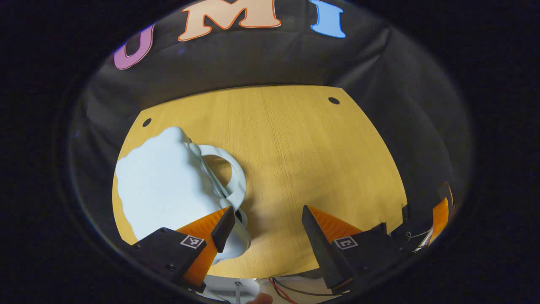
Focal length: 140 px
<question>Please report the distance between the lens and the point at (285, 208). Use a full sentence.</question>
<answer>From where the picture was taken, the point at (285, 208) is about 27.8 cm away.</answer>
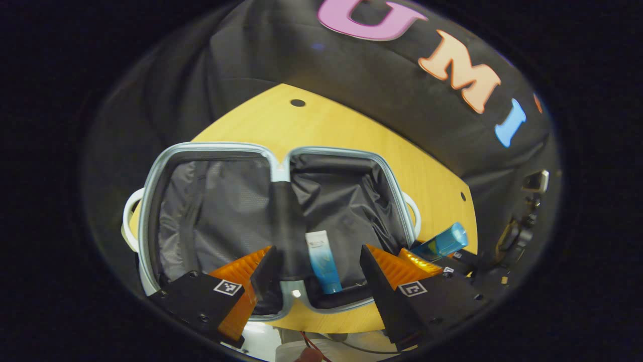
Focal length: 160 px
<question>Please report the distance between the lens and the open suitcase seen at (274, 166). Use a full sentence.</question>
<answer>From where the picture was taken, the open suitcase seen at (274, 166) is about 24.2 cm away.</answer>
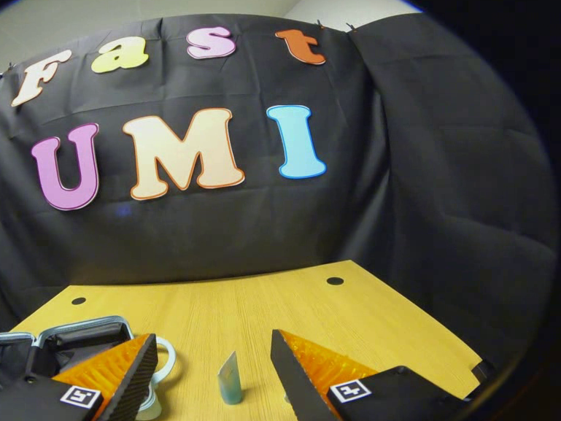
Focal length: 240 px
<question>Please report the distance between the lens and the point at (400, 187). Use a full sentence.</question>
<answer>From where the picture was taken, the point at (400, 187) is about 92.8 cm away.</answer>
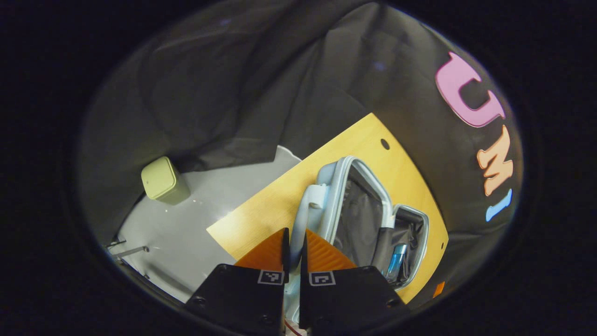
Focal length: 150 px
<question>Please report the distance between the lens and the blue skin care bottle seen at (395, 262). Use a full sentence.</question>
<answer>From where the picture was taken, the blue skin care bottle seen at (395, 262) is about 28.5 cm away.</answer>
